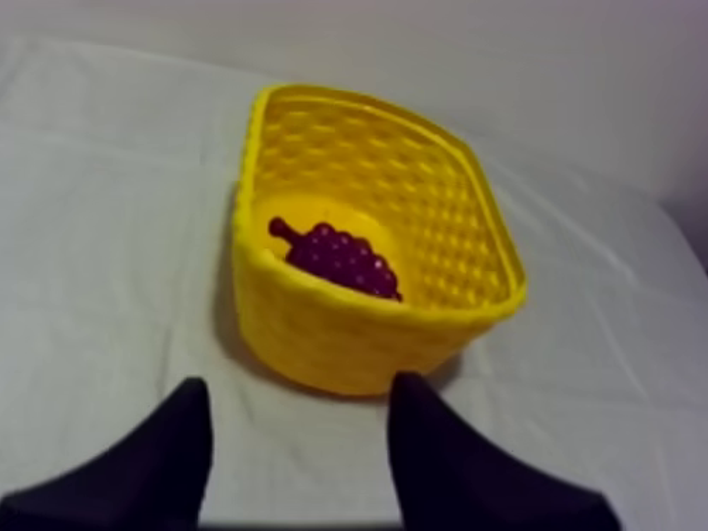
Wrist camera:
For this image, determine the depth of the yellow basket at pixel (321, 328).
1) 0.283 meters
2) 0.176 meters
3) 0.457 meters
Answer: 1)
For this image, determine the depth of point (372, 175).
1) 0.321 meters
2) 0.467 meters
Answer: 2)
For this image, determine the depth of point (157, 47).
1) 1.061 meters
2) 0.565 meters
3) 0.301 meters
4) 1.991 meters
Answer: 2)
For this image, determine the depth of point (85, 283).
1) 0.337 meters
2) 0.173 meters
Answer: 1)
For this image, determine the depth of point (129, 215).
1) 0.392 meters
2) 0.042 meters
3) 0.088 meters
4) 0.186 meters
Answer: 1)
